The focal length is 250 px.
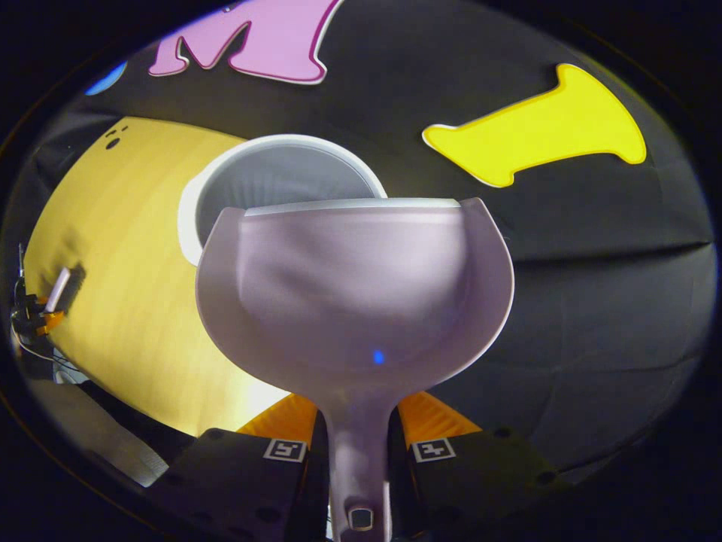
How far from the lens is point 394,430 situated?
8.0 centimetres

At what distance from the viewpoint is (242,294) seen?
15.1cm

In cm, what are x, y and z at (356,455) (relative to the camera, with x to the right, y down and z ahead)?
(-0.1, 8.8, 7.3)

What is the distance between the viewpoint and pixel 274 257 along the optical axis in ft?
0.515

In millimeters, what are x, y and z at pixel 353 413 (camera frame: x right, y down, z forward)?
(-3, 77, 96)

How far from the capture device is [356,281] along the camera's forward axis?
0.505 feet

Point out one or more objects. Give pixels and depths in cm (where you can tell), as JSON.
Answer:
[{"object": "table", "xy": [116, 287]}, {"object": "lilac dustpan", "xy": [356, 287], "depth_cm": 15.3}, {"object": "bin", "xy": [250, 181]}]

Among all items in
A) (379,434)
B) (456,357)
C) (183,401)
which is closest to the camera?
(379,434)

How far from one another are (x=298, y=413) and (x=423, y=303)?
0.345 feet

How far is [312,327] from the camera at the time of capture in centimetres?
14.6

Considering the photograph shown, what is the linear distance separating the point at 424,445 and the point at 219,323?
0.130 meters

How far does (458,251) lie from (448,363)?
0.278 feet

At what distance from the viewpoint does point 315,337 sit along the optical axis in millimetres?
144

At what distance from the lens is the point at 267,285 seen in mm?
153

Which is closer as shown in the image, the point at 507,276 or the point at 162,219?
the point at 507,276

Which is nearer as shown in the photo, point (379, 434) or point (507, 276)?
point (379, 434)

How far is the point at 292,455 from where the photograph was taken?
2.20 inches
